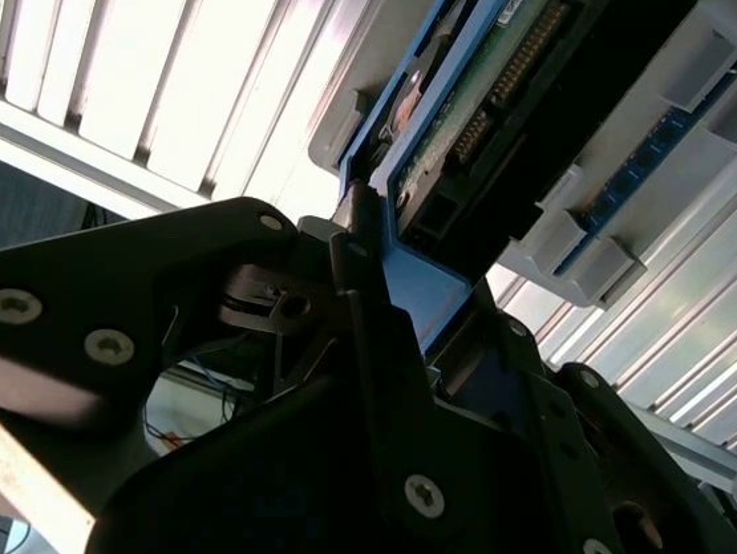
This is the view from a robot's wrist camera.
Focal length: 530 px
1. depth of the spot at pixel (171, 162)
30.2 centimetres
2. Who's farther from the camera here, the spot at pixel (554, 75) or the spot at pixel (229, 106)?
The spot at pixel (229, 106)
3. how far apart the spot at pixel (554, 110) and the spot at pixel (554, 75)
0.7 centimetres
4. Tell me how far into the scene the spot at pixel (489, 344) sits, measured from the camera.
12.0 centimetres
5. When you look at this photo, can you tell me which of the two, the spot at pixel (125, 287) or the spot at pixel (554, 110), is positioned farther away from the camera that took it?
The spot at pixel (554, 110)
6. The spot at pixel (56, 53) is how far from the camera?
27.2 centimetres
